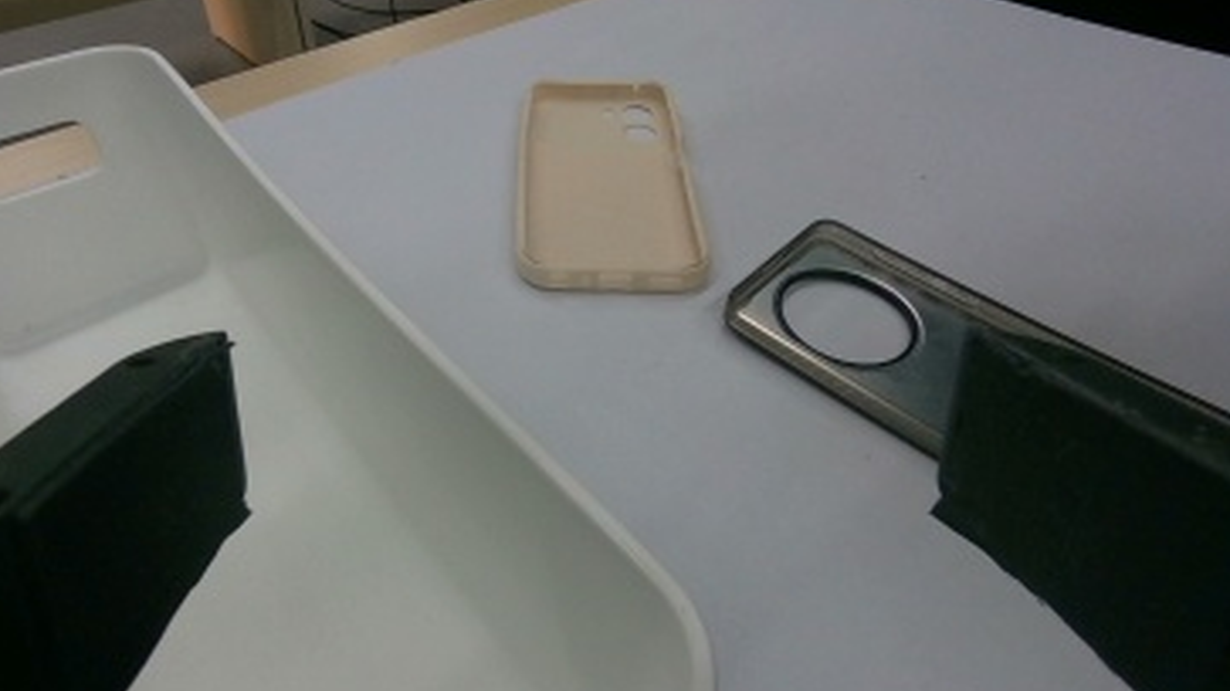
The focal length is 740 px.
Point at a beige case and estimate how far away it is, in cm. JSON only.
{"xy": [608, 221], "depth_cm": 33.9}
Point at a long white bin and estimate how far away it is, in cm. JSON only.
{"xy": [428, 580], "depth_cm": 20.9}
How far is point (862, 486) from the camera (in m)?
0.23
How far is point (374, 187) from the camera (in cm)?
36.0
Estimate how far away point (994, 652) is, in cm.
19.6
